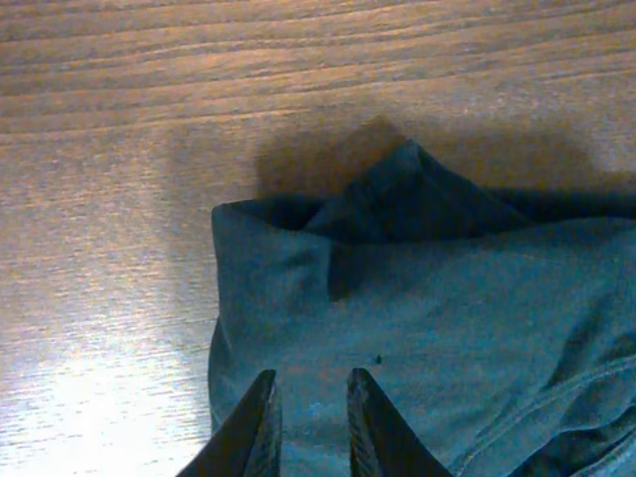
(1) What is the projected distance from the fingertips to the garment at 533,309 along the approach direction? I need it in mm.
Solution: 38
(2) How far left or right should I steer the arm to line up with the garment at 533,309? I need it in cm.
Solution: right: 6.7
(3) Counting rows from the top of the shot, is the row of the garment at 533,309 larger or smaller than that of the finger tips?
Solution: smaller
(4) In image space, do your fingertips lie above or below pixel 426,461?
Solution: above
